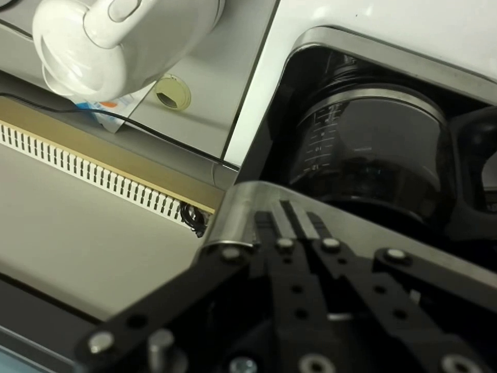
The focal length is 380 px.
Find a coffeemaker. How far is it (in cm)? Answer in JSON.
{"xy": [380, 125], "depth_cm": 27.5}
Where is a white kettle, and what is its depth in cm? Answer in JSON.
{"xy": [107, 38], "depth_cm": 33.9}
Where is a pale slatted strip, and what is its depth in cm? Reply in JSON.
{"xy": [49, 156], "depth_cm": 65.3}
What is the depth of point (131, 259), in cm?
58.3
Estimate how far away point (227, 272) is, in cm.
11.2
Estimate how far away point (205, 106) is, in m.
0.631
